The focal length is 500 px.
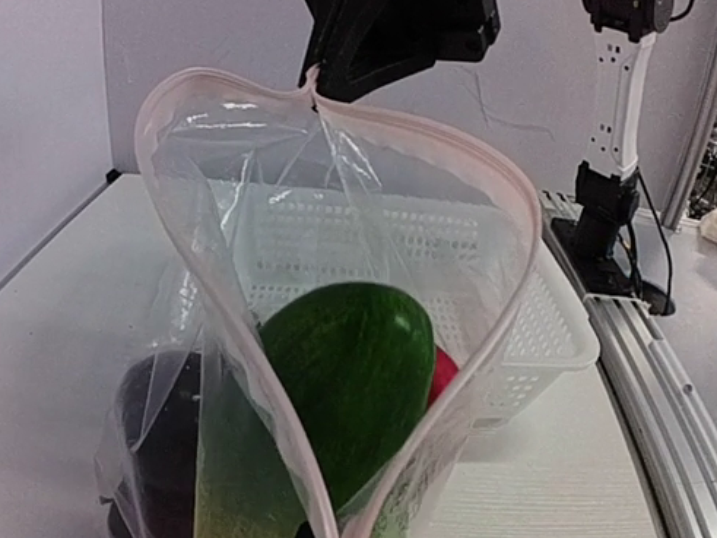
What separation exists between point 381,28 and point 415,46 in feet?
0.062

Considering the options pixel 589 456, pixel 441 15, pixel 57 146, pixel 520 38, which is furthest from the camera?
pixel 520 38

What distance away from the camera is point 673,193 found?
2.658ft

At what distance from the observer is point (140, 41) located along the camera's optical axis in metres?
0.707

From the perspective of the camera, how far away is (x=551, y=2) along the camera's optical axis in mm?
663

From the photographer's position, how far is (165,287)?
532 mm

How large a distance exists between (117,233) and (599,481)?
2.110ft

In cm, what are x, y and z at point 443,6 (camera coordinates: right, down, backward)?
(4.3, -13.0, -22.1)

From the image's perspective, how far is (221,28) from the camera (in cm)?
70.0

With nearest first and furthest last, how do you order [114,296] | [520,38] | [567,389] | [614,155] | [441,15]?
[441,15]
[567,389]
[114,296]
[614,155]
[520,38]

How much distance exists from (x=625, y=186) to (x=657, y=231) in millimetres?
307

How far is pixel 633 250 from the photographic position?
0.637 metres

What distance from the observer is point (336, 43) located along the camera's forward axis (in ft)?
0.645

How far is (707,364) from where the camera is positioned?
0.506m

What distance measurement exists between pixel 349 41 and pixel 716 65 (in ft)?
2.796

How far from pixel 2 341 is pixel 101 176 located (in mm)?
430

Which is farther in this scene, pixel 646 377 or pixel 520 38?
pixel 520 38

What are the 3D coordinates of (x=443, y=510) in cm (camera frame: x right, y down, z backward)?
(6.6, 18.1, -34.2)

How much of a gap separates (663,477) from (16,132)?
2.712 ft

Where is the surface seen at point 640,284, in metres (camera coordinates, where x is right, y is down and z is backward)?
(0.395, 0.019, -0.621)

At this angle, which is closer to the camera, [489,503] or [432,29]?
[432,29]

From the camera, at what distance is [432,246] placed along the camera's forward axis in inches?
21.40
